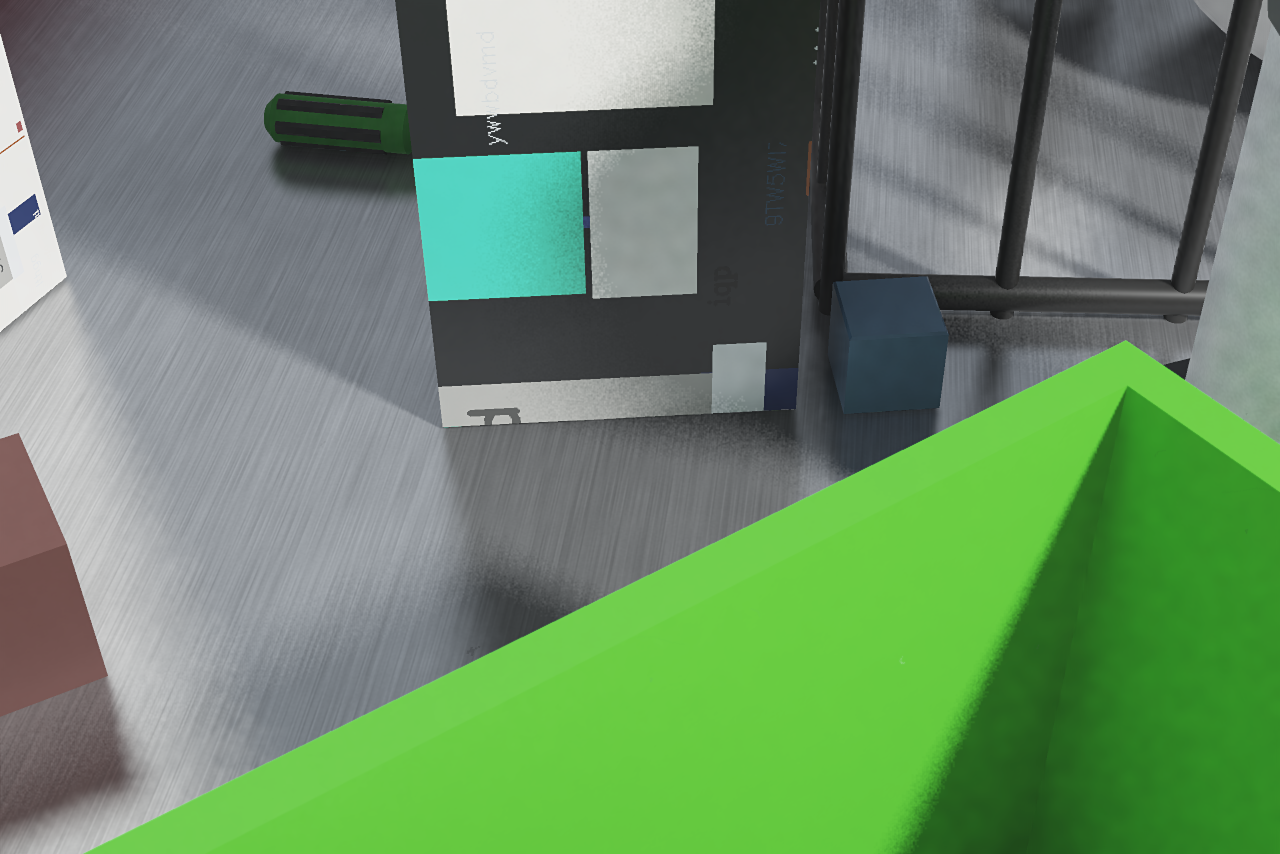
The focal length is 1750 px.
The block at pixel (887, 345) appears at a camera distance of 427 millimetres.
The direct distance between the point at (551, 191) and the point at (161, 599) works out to 127 millimetres.
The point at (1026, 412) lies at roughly 253 millimetres from the camera.
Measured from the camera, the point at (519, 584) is 396 millimetres away.
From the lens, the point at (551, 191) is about 395 millimetres away.
